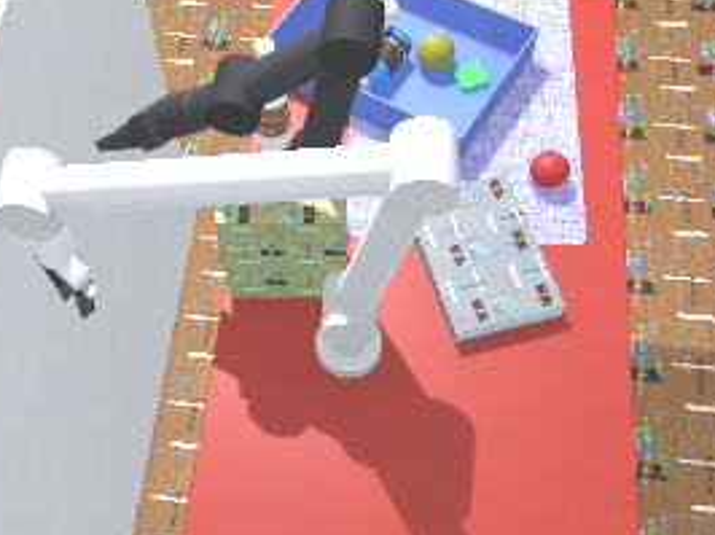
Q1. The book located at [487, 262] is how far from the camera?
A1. about 1.51 m

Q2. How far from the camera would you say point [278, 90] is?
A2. about 1.22 m

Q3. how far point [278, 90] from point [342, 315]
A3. about 0.31 m

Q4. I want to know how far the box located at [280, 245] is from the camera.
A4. about 1.38 m

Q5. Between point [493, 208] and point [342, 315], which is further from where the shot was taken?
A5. point [493, 208]

